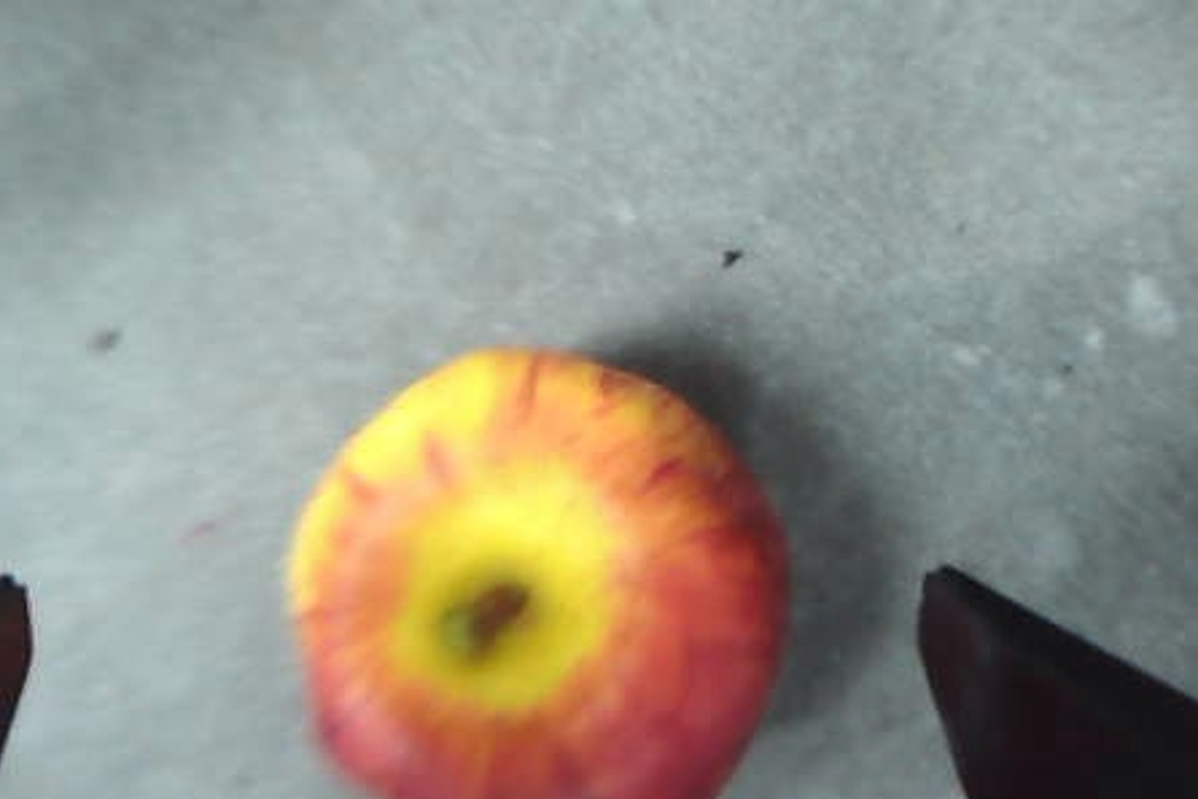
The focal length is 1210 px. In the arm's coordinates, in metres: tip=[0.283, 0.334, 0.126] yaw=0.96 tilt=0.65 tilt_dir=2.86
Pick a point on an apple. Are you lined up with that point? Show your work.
Apple: pixel (534, 609)
Going straight down, the gripper lands at: (540, 611)
Offset right in the picture ≈ -0.001 m
Offset up in the picture ≈ 0.000 m
Picture right, in the arm's axes = (cos(yaw), sin(yaw)) = (cos(0.96), sin(0.96)) = (0.574, 0.819)
Picture up, in the arm's axes = (-sin(yaw), cos(yaw)) = (-0.819, 0.574)
Move = offset right × picture right + offset up × picture up = -0.001 × (0.574, 0.819) + 0.000 × (-0.819, 0.574) = (-0.001, -0.001) m
Goal = tip + move = (0.283, 0.334) + (-0.001, -0.001) = (0.282, 0.333) m
Distance to move = √((-0.001)² + (-0.001)²) = 0.001 m
Lined up (within 0.02 m)? 0.001 < 0.02, so yes
